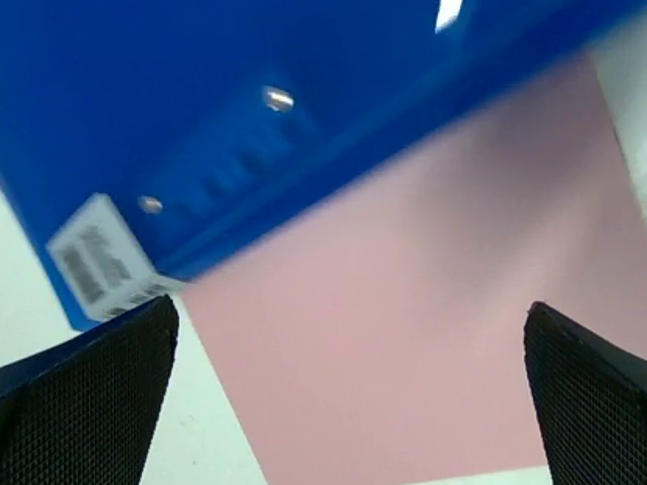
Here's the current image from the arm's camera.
**Question:** How far is the pink clipboard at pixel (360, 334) displaced sideways from the gripper fingers? Use centimetres. Just the number. Positive means left.
**Answer:** -0.1

**Question:** The pink clipboard: how far in front of the fingers, along the direction the hand points? Use centimetres. Just the number.
**Answer:** 6.0

